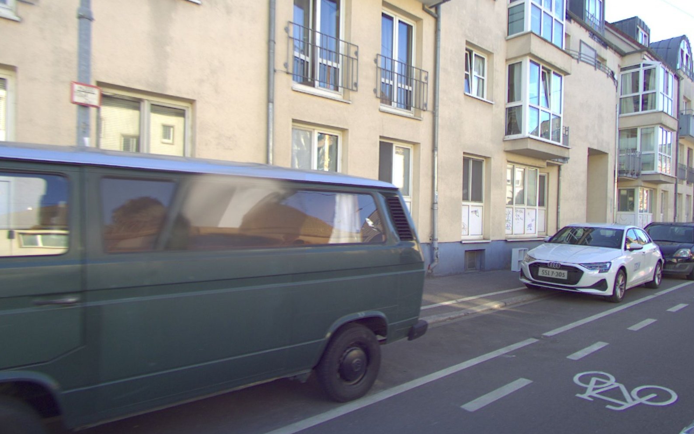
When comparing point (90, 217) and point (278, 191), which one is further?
point (278, 191)

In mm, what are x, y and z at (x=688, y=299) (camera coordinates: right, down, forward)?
(6430, 1497, 8235)

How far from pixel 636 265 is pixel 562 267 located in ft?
5.85

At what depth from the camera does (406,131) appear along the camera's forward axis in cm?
944

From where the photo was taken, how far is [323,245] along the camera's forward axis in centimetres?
338

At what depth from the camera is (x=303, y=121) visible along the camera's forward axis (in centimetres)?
793

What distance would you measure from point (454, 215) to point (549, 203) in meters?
7.07

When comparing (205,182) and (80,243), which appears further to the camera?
(205,182)

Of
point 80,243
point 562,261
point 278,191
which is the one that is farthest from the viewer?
point 562,261

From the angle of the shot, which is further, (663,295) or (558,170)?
(558,170)

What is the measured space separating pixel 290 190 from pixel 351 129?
535 centimetres

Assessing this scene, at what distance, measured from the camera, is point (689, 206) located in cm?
2540

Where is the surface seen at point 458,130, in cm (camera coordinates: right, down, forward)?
(273, -203, 1069)

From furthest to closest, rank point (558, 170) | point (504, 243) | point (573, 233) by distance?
point (558, 170) > point (504, 243) > point (573, 233)

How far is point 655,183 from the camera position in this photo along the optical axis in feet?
68.9

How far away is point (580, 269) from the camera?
8727 mm

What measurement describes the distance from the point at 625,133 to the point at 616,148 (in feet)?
12.4

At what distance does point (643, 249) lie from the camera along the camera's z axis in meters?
8.94

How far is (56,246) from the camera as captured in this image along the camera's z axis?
7.90 ft

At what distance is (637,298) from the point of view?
8280 mm

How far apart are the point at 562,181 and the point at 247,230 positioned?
1384cm

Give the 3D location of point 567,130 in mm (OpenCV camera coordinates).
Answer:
(7894, -2961, 15591)

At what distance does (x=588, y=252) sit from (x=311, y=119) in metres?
6.06
